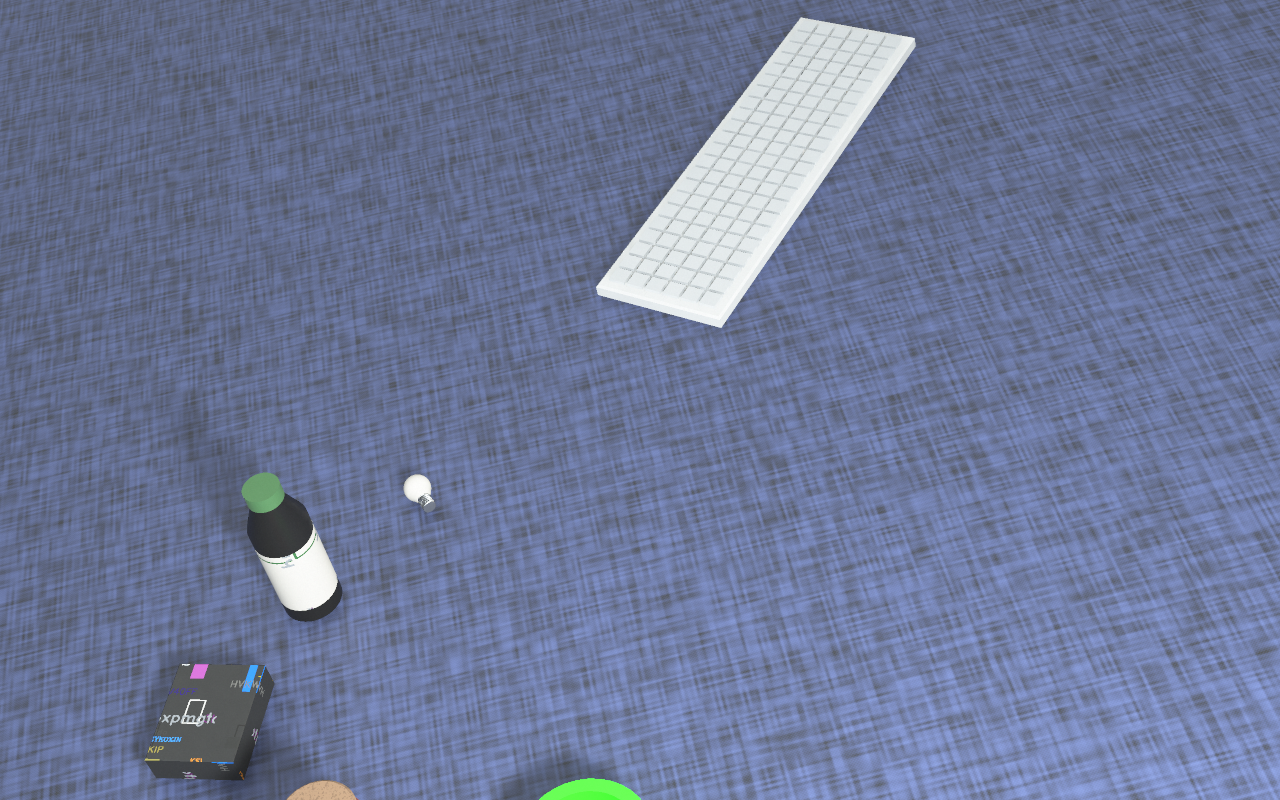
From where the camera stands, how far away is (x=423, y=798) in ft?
4.544

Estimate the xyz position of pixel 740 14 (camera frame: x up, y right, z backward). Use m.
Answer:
(0.414, 0.108, -2.004)

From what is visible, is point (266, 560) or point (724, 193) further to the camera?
point (724, 193)

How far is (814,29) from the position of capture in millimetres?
1937

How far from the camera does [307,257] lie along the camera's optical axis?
72.55 inches

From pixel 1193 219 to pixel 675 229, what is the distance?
18.50 inches

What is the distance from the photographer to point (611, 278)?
172.1 centimetres

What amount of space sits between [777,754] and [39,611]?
65.1 centimetres

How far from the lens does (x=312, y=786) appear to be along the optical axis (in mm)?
1290

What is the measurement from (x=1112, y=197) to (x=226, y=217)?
87.9 cm

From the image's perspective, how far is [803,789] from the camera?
1337 millimetres

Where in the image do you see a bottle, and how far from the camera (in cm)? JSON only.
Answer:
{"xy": [290, 550], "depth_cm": 145.9}

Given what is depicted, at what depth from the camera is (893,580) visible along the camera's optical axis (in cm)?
145.1

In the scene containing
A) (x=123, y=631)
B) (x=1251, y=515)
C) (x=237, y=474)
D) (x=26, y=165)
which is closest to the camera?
(x=1251, y=515)

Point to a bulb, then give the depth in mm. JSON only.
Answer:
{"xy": [419, 492], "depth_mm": 1574}

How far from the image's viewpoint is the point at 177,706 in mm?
1449

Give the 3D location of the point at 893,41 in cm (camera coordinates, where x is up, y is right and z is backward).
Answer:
(36.5, 25.8, -189.7)

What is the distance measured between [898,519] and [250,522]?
0.512 m

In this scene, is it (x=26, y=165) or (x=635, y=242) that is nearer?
(x=635, y=242)
